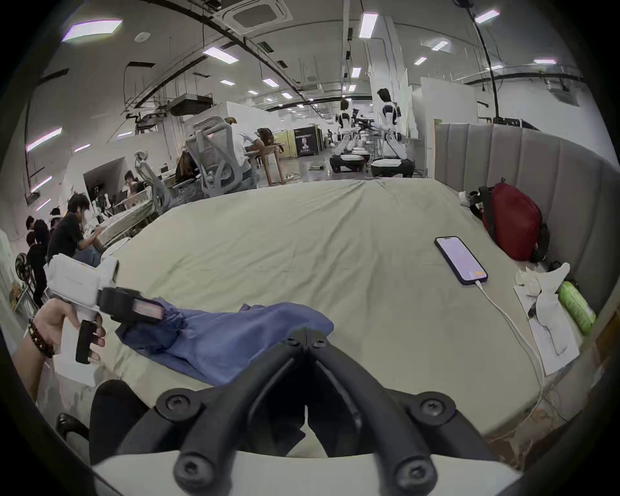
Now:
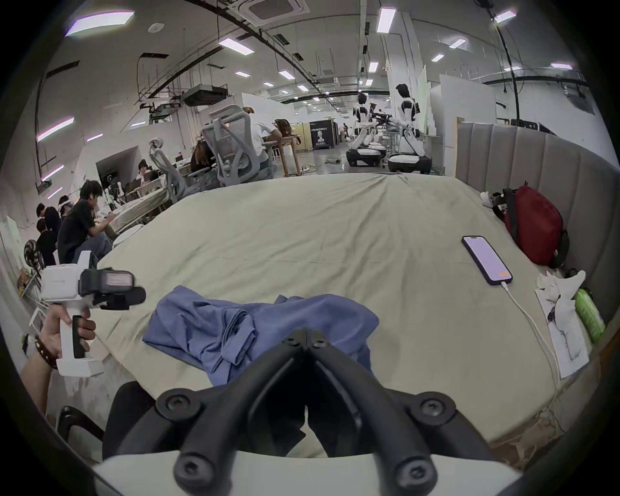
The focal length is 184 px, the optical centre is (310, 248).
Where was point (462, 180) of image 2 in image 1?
[441, 181]
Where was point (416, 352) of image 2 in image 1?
[379, 354]
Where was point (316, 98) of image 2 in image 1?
[300, 105]
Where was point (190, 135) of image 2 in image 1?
[176, 145]
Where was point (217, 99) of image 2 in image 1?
[202, 109]
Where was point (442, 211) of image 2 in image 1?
[417, 214]
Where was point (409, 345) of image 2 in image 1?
[372, 348]
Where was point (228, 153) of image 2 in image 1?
[211, 164]
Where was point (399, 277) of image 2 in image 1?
[366, 282]
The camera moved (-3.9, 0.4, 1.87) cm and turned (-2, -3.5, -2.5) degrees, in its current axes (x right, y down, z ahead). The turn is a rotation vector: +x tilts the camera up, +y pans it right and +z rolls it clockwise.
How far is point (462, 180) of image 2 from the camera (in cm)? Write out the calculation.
In image 1: (441, 181)
Lens distortion: too large to triangulate
Depth ≈ 74.5 cm
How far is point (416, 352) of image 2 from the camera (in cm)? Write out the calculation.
In image 1: (379, 354)
Lens distortion: too large to triangulate
Depth ≈ 19.1 cm
